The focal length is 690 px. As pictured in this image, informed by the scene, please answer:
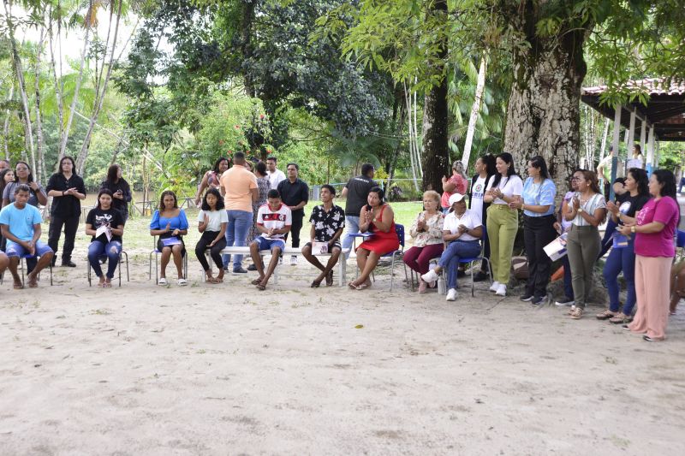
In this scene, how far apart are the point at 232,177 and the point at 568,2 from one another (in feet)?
17.0

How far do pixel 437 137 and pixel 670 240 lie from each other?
5250 mm

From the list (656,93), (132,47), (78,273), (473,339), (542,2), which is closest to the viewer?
(473,339)

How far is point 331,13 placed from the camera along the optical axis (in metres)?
9.57

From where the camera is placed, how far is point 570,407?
4371 mm

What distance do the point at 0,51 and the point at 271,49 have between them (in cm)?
721

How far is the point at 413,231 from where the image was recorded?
8930mm

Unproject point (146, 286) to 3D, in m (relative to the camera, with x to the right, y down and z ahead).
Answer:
(-2.61, 0.78, 9.27)

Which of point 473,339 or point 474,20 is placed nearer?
point 473,339

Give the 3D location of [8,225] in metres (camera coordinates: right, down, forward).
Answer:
(-4.26, -0.03, 8.85)

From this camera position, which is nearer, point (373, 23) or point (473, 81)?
point (373, 23)

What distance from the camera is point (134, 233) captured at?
17.5 metres

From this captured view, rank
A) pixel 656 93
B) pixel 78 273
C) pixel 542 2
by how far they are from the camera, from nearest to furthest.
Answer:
pixel 542 2 → pixel 78 273 → pixel 656 93

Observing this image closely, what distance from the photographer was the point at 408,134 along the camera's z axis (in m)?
35.4

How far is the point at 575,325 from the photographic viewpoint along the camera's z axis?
274 inches

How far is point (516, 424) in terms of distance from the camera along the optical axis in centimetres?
405

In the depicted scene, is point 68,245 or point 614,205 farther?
point 68,245

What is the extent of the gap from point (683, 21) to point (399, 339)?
5.26 metres

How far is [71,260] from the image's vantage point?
11.4 m

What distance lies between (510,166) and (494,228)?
772 mm

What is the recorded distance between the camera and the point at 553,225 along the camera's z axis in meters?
8.07

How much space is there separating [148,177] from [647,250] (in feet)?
97.5

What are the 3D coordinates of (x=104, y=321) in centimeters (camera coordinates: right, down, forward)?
(-238, 93, 693)
